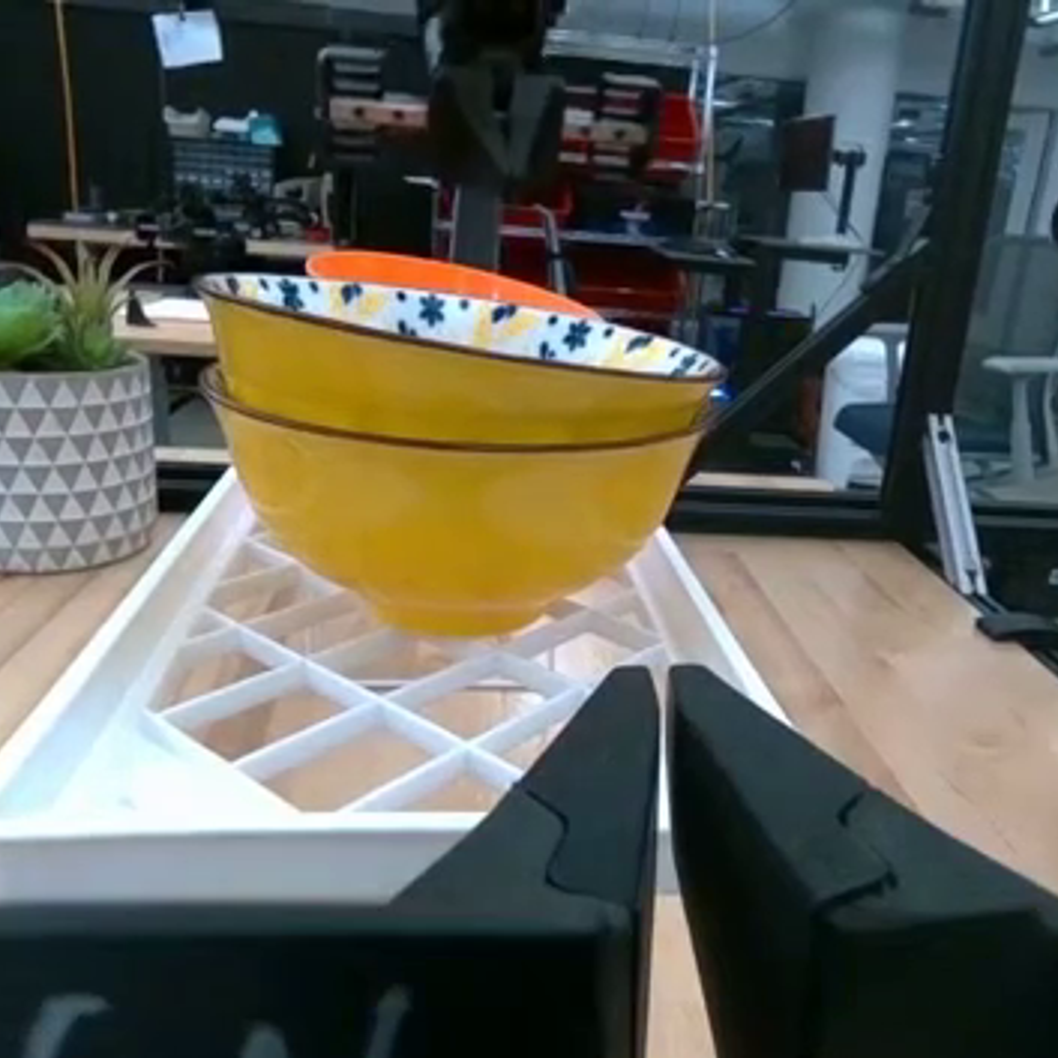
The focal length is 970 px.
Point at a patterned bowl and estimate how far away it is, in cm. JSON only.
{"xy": [385, 361], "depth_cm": 17.8}
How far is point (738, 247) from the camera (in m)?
4.286
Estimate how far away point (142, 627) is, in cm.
21.3
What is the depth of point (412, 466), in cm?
18.4
